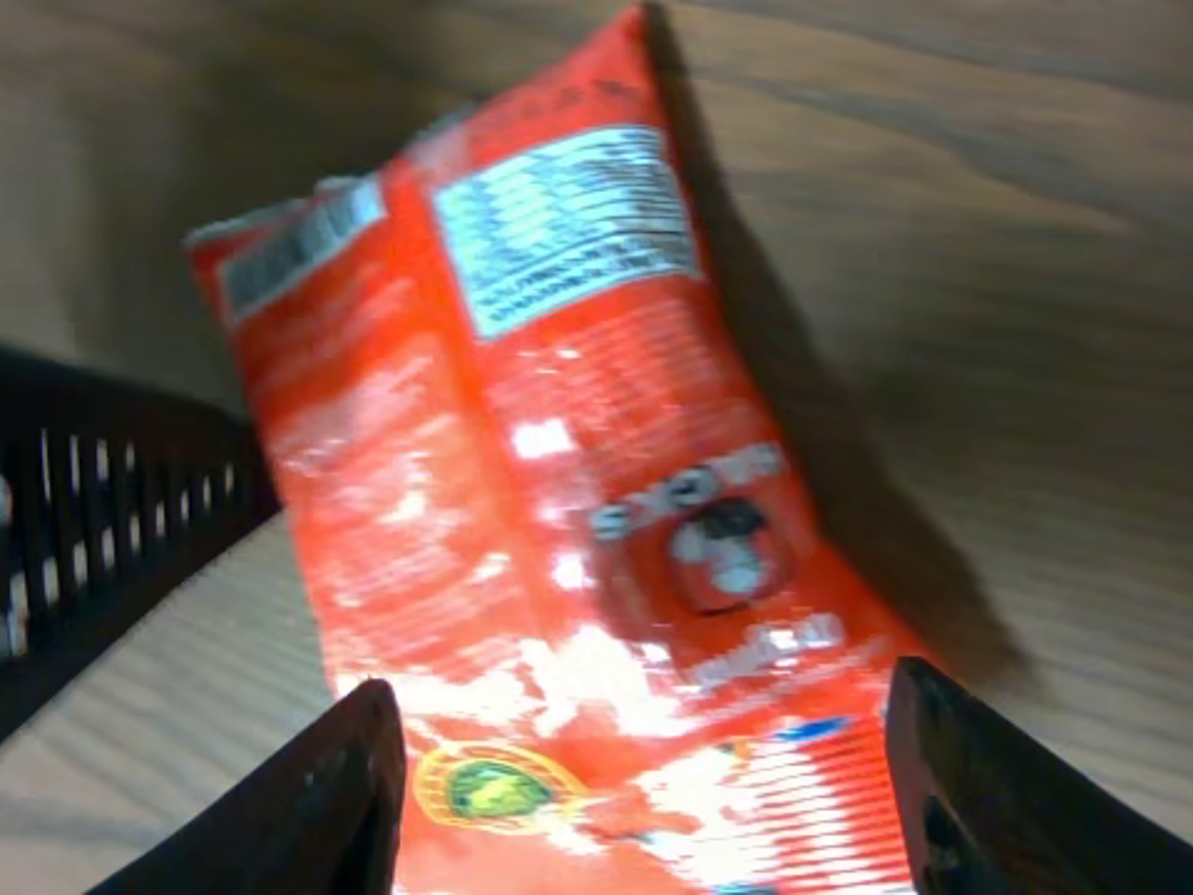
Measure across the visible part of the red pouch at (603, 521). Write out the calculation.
True size ~ 9.5 cm
Edges: (325, 644), (782, 443)
Apparent size = sqrt((782 - 325)**2 + (644 - 443)**2) = 499 px
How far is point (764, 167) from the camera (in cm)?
15.8
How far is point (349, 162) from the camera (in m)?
0.19
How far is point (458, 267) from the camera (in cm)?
14.3
